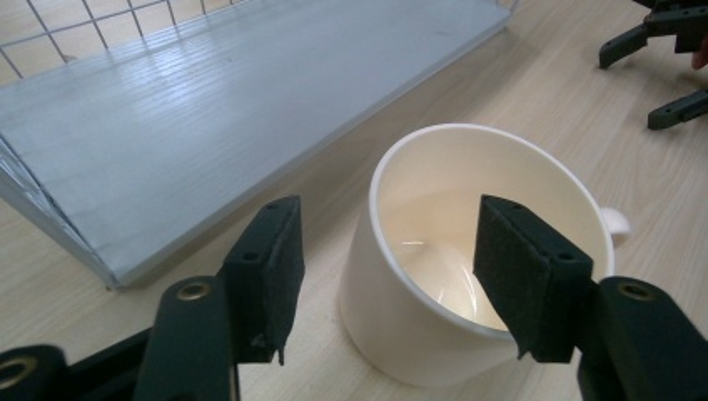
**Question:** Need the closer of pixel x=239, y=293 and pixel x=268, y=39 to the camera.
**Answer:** pixel x=239, y=293

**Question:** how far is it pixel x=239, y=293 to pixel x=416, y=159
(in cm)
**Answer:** roughly 10.2 centimetres

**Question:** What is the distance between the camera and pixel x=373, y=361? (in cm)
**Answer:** roughly 16.3 centimetres

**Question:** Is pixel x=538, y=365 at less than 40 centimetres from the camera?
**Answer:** yes

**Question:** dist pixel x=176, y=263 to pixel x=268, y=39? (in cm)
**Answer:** roughly 18.1 centimetres

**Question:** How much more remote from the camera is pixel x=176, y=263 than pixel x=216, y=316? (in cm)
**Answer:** roughly 12.4 centimetres

